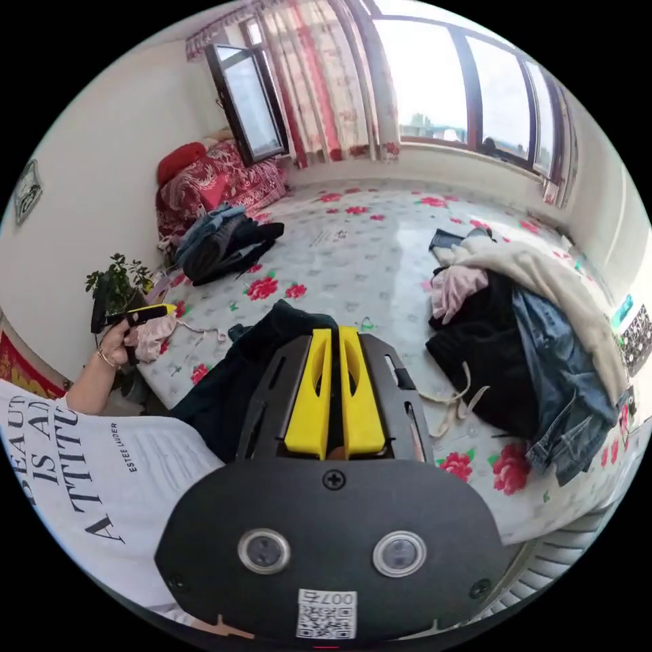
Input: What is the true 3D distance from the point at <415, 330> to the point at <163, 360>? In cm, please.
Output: 120.1 cm
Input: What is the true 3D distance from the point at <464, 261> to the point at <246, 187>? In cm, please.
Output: 206.3 cm
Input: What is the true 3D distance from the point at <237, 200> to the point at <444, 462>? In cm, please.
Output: 235.5 cm
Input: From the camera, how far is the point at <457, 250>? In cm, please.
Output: 75.2 cm
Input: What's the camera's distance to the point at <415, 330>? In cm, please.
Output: 63.8 cm
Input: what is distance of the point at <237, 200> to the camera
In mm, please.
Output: 1536 mm
